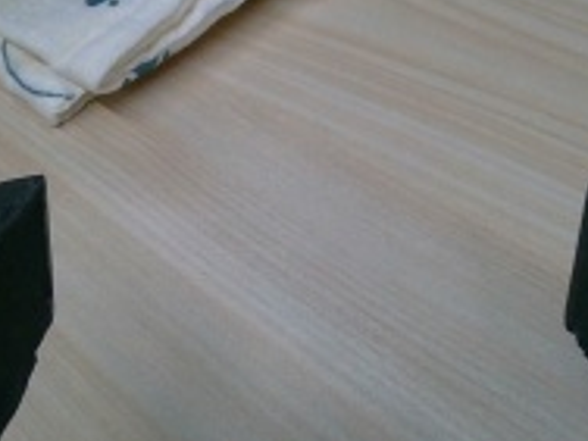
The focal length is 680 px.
<question>For the spot at pixel (x=442, y=380) and the spot at pixel (x=64, y=76), whose distance to the camera is larger?</question>
<answer>The spot at pixel (x=64, y=76)</answer>
<question>For the spot at pixel (x=380, y=351) and the spot at pixel (x=495, y=45), whose distance to the camera is larger?</question>
<answer>The spot at pixel (x=495, y=45)</answer>
<question>For the spot at pixel (x=308, y=67) and the spot at pixel (x=245, y=405), whose distance to the camera is larger?</question>
<answer>The spot at pixel (x=308, y=67)</answer>
<question>Depth of the spot at pixel (x=417, y=154) from the viewer?</question>
<answer>6.9 inches</answer>
